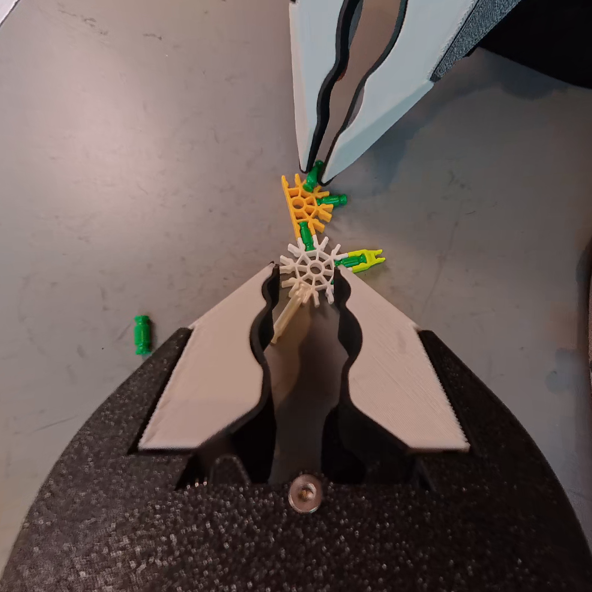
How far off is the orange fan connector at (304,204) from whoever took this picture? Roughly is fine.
approx. 165 mm
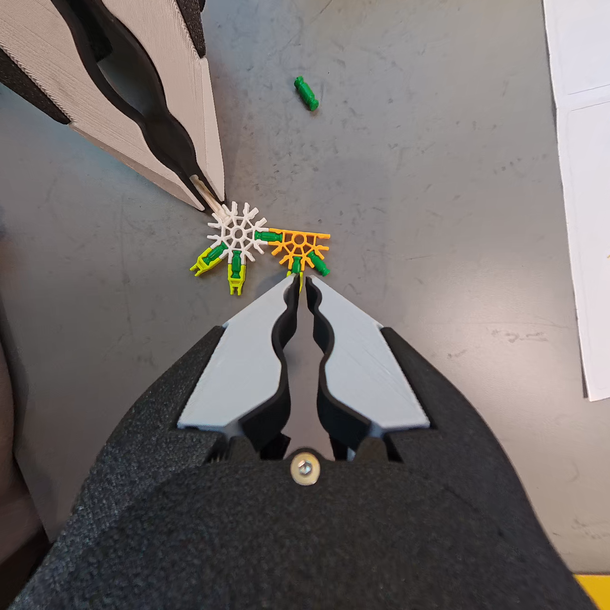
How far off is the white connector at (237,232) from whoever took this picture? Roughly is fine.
approx. 161 mm
